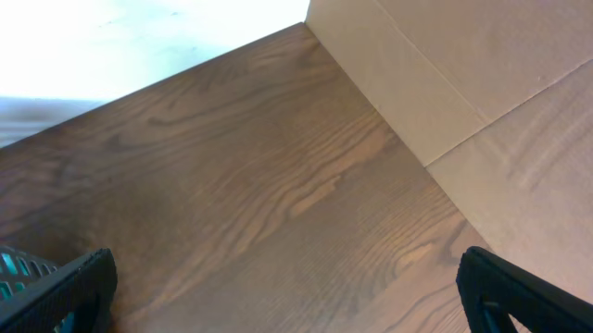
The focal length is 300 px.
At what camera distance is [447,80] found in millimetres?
450

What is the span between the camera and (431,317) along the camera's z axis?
0.486m

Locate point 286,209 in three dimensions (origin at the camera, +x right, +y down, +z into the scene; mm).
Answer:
(-12, 76, 516)

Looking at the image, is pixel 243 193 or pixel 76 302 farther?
pixel 243 193

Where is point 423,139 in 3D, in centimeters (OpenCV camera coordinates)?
(23.8, -4.8, 54.9)

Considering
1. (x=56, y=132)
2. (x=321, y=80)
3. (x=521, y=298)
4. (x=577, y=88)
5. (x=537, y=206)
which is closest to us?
(x=521, y=298)

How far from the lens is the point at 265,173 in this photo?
0.534 m

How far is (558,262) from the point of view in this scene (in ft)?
1.471

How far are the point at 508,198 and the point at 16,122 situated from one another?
77.5 centimetres

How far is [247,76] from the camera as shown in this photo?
60.1 centimetres

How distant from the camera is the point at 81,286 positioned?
3.06 inches

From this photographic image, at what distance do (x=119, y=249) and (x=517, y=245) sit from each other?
0.639 meters

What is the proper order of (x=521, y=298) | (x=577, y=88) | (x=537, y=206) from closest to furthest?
(x=521, y=298), (x=577, y=88), (x=537, y=206)

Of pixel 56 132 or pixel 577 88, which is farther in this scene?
pixel 56 132

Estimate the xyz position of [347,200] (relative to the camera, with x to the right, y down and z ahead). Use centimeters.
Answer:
(9.7, 6.3, 53.9)

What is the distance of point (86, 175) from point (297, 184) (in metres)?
0.350

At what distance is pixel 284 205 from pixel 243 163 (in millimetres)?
106

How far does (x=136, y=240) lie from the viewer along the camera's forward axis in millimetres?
463

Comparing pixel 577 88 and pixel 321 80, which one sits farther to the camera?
pixel 321 80

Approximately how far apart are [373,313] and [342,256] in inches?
3.88

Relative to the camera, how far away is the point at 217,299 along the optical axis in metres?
0.451

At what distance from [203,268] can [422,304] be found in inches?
14.14

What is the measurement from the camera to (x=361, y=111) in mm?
611
